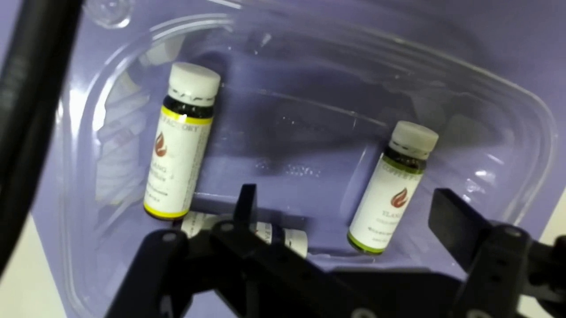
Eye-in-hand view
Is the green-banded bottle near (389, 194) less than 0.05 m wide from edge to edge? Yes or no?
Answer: yes
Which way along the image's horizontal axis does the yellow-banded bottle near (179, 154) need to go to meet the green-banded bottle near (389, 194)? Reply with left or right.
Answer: right
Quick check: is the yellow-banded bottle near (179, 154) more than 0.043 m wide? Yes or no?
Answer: no
